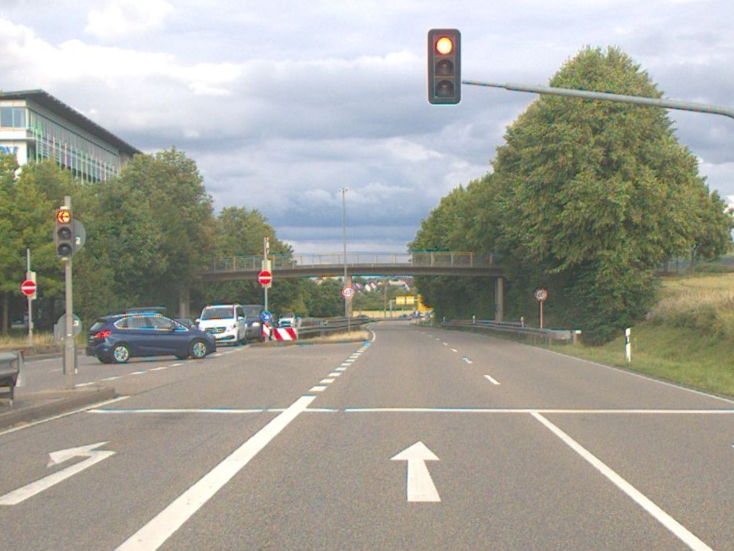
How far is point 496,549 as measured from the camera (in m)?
8.73

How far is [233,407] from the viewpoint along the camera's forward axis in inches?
843

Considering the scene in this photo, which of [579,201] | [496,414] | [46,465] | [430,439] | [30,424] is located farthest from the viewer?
[579,201]

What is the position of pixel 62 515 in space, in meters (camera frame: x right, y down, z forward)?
(-2.27, 1.70, 10.29)

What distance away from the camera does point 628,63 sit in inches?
2689

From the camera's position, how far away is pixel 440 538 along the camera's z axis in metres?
9.02

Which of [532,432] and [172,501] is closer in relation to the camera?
[172,501]

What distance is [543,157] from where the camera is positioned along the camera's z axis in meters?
63.8

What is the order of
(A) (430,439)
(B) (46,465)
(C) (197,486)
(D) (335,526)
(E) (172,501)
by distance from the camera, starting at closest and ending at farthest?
(D) (335,526) < (E) (172,501) < (C) (197,486) < (B) (46,465) < (A) (430,439)

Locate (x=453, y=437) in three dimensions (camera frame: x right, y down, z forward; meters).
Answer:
(1.02, 1.81, 16.05)

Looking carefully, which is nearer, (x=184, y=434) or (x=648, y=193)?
(x=184, y=434)

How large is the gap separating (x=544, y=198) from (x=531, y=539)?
5500cm

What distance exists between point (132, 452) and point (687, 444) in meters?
6.22

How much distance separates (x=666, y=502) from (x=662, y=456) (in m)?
3.48

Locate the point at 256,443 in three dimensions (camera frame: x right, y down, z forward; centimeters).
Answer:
(-124, 181, 1555)

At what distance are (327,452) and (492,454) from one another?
5.77 ft

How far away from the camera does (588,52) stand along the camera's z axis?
225 feet

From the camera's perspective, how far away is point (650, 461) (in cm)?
1362

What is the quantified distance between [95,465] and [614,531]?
6023mm

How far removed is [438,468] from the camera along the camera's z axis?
1292 centimetres

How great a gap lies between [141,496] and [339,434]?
566cm

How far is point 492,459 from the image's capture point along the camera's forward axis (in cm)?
1392

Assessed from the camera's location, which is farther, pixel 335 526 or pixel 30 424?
pixel 30 424
